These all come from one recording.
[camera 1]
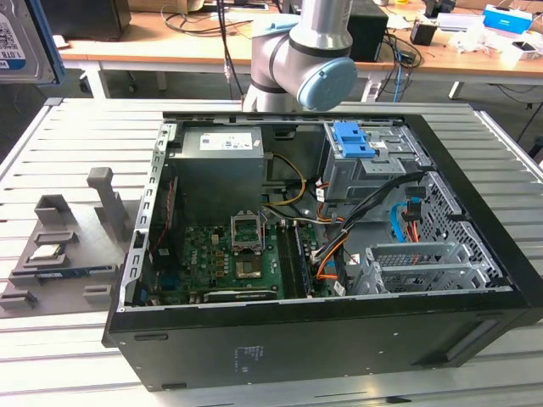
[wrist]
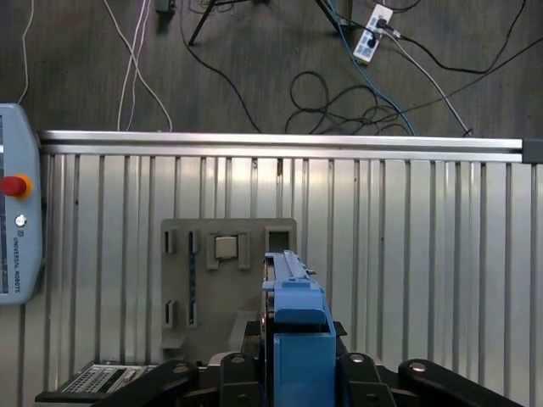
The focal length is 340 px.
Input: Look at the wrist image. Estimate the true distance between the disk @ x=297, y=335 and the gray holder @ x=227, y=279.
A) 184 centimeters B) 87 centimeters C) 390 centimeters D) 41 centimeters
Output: D)
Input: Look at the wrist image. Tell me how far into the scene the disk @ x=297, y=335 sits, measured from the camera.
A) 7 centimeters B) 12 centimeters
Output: B)
